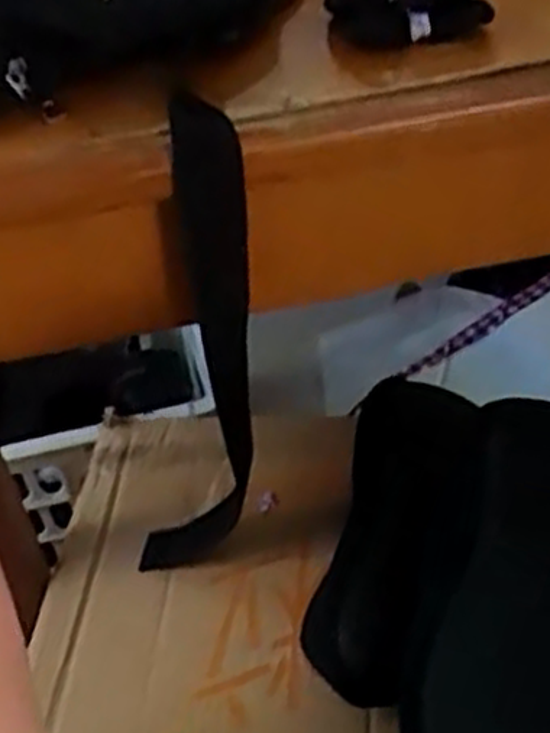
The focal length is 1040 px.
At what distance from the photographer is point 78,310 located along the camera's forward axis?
1.761 ft

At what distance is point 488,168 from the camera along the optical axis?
1.679ft

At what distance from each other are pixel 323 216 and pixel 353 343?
63.7cm

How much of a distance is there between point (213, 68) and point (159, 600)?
1.036ft

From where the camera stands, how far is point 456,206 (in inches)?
20.88

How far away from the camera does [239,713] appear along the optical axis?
1.881 ft

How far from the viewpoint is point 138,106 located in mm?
480

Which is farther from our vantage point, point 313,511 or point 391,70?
point 313,511

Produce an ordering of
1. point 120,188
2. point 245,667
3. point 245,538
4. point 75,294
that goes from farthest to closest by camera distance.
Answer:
point 245,538
point 245,667
point 75,294
point 120,188

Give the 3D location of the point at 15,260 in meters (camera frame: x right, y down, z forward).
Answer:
(-0.121, -0.048, 0.502)

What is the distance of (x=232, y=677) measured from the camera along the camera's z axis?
583 millimetres

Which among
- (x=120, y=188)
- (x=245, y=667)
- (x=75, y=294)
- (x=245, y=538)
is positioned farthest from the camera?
(x=245, y=538)

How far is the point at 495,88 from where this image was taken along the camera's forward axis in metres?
0.490

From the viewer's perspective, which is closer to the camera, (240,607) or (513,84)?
(513,84)

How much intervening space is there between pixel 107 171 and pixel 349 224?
0.122 meters

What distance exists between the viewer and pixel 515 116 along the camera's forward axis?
489 millimetres

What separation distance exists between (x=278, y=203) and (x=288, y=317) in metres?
0.714

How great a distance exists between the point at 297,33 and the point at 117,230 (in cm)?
13.7

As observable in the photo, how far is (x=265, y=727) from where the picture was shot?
22.32 inches

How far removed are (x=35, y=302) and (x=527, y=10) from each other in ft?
0.905

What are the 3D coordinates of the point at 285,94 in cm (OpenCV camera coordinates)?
(0.5, -12.0, 47.7)

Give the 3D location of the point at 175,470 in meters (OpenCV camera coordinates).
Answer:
(-0.067, 0.071, 0.704)

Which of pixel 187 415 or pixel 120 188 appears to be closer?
pixel 120 188
